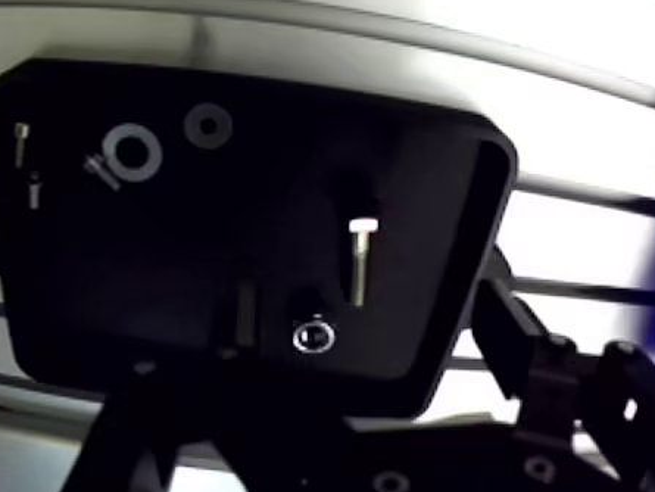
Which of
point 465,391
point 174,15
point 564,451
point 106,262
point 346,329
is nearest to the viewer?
point 564,451

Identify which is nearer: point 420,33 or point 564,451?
point 564,451

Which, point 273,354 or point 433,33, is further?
point 273,354

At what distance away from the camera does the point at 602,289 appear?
0.879 ft

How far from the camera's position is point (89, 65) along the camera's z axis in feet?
0.609

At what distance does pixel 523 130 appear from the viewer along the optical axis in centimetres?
21.6

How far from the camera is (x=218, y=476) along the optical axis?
292 millimetres

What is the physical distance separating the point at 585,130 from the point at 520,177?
1.40 inches

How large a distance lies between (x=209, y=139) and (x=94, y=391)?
0.134 metres

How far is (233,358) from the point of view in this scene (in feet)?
0.418

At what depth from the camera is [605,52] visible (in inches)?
7.86

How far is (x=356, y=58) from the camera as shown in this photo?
0.648 feet

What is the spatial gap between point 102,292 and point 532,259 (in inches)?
7.59

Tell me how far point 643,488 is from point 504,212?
0.432 feet

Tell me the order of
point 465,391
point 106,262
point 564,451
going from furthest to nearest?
point 465,391
point 106,262
point 564,451

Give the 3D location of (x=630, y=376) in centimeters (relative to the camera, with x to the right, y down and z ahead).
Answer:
(7.4, 3.1, 12.1)

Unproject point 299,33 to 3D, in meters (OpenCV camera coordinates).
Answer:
(-0.009, -0.076, 0.191)

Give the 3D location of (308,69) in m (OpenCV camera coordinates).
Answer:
(-0.006, -0.064, 0.198)

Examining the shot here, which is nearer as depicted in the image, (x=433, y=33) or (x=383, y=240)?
(x=433, y=33)

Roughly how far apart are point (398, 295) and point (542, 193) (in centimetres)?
7.7

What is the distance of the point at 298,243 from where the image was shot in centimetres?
22.7

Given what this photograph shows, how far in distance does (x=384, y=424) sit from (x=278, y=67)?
17.4cm

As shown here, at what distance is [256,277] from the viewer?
0.233 m
